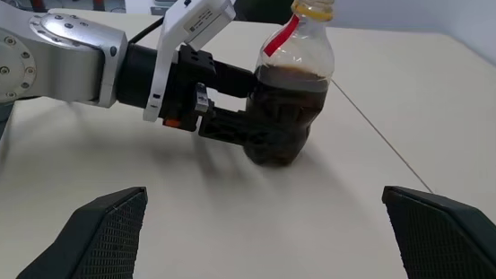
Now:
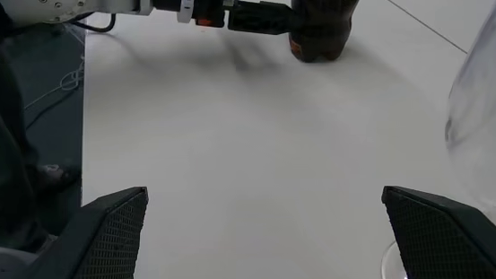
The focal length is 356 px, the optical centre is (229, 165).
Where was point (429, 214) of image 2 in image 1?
on the gripper
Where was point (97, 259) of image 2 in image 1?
on the gripper
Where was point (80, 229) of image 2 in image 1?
on the gripper
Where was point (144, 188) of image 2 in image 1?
on the gripper
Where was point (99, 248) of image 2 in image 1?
on the gripper
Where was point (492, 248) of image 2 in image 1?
on the gripper
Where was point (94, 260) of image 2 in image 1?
on the gripper
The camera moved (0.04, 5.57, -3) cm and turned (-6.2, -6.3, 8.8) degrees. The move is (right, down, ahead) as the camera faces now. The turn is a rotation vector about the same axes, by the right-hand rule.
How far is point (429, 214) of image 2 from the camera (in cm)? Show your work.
In image 1: it moves with the camera, so can't triangulate
Depth by eye ≈ 8.1 cm
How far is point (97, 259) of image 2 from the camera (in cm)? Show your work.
In image 1: it moves with the camera, so can't triangulate
Depth by eye ≈ 6.8 cm
